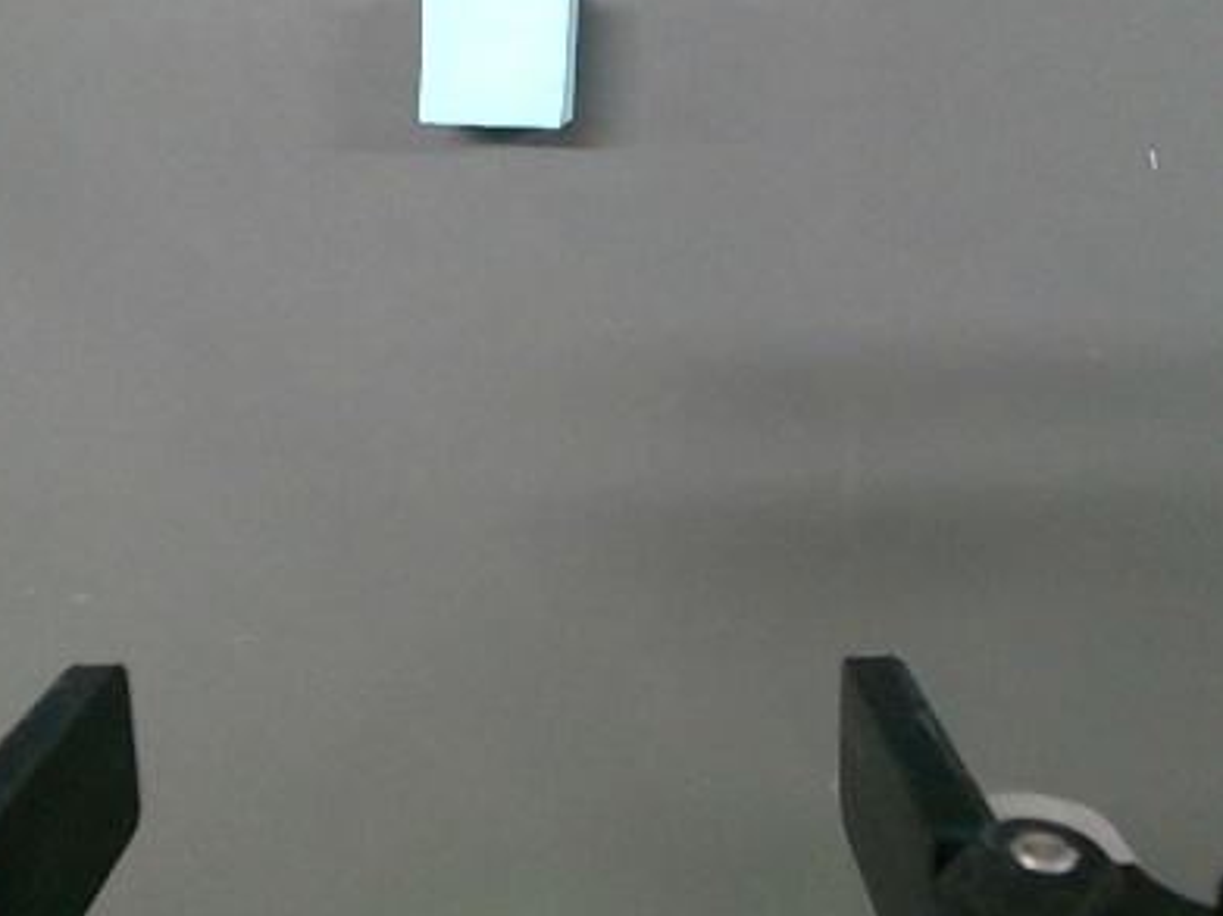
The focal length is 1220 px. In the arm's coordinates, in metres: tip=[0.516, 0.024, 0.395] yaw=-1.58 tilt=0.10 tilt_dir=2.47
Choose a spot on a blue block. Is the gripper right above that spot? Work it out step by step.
Blue block: at (492, 32)
Spot straight below the gripper: (602, 272)
Error right in the image: about -0.039 m
Error up in the image: about 0.107 m
Image right, in the arm's axes = (cos(yaw), sin(yaw)) = (cos(-1.58), sin(-1.58)) = (-0.009, -1.000)
Image up, in the arm's axes = (-sin(yaw), cos(yaw)) = (1.000, -0.009)
Move = error right * image right + error up * image up = -0.039 * (-0.009, -1.000) + 0.107 * (1.000, -0.009) = (0.107, 0.038) m
New position = tip + move = (0.516, 0.024) + (0.107, 0.038) = (0.623, 0.062) m
Distance to move = sqrt(0.107^2 + 0.038^2) = 0.114 m
Lined up (within 0.02 m)? 0.114 >= 0.02, so no
